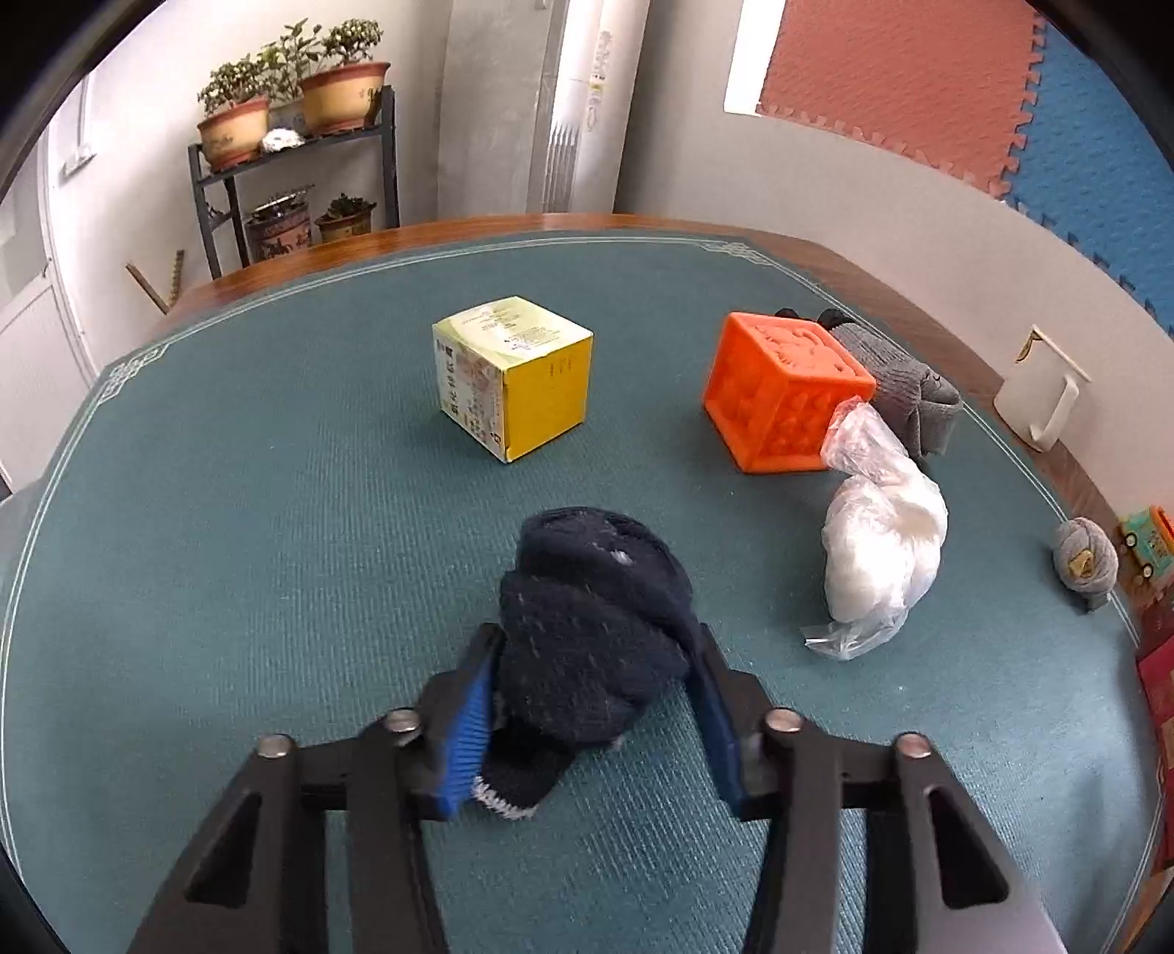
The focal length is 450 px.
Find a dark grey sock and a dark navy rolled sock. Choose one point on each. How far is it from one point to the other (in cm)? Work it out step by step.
Dark grey sock: at (907, 390), depth ≈ 17.8 cm
Dark navy rolled sock: at (595, 624), depth ≈ 9.3 cm
Difference across the image ≈ 17.7 cm
Depth difference = 17.8 − 9.3 = 8.5 cm
Total distance = √(difference across the image² + depth difference²) = √(17.7² + 8.5²) = 19.6 cm
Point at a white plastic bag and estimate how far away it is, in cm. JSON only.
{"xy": [877, 544], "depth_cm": 12.4}
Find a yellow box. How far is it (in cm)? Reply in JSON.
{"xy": [514, 379], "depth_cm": 14.8}
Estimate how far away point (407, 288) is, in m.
0.287
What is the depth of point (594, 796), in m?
0.102
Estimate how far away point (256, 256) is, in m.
0.861
